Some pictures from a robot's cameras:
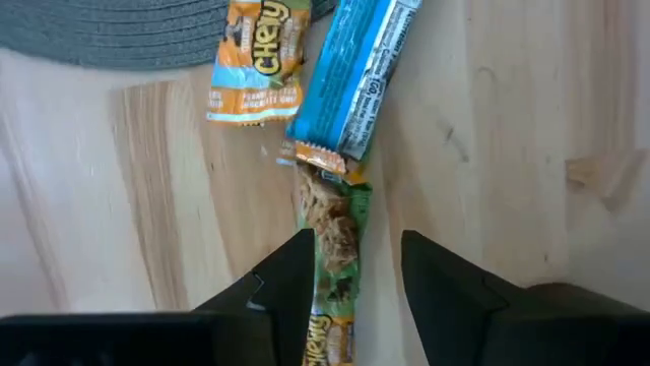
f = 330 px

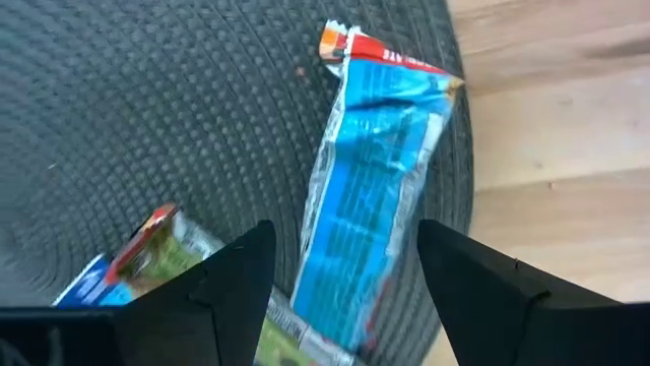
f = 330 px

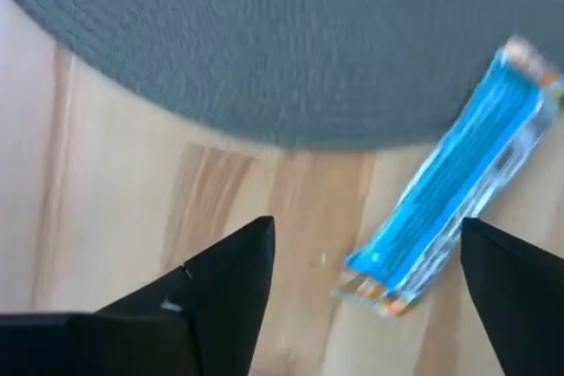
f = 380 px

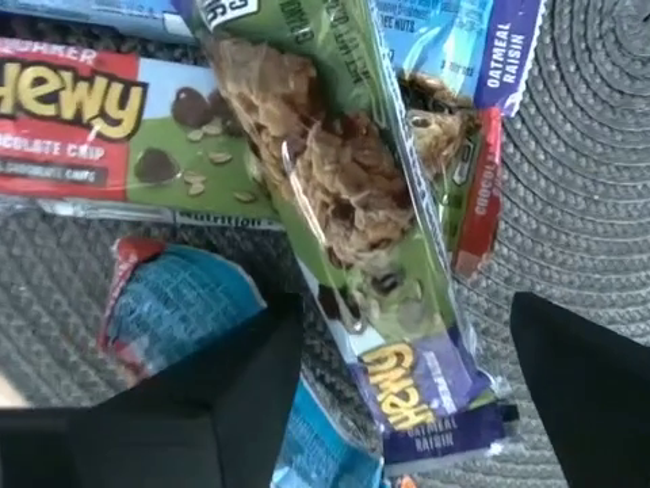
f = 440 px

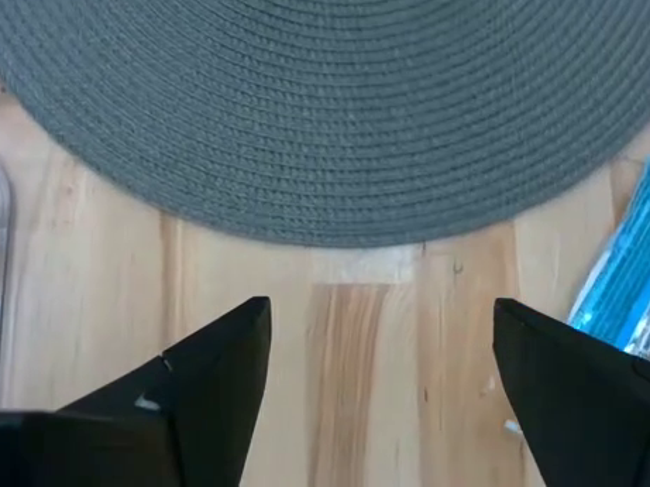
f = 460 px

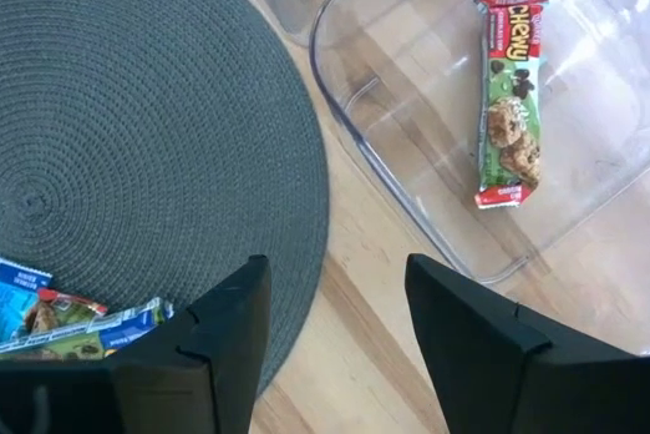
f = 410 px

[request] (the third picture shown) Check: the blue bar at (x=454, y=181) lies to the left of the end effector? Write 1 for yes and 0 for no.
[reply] 0
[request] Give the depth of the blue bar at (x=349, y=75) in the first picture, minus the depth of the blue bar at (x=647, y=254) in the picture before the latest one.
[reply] -3.4 centimetres
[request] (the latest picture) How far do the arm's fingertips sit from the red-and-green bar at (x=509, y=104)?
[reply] 17.1 centimetres
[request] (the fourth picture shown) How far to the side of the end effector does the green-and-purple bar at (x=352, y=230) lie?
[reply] 1.5 centimetres to the left
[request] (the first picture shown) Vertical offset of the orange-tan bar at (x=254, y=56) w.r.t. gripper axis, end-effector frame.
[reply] 5.9 centimetres up
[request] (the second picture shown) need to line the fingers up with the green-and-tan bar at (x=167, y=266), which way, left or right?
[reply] left
